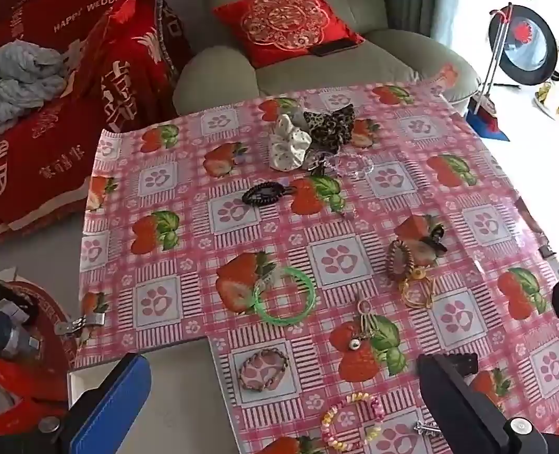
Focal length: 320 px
Less than 30 inches from the camera: is that where the spot at [449, 319] is? Answer: Yes.
Checking: how far is the spot at [485, 110] from the spot at [326, 356]? Report lengths in inches. Answer: Approximately 60.6 inches.
Pick the farther one: the spot at [74, 443] or the spot at [476, 123]. Answer: The spot at [476, 123].
The spot at [366, 15] is how far from the camera? Report lengths in inches. Answer: Approximately 44.7 inches.
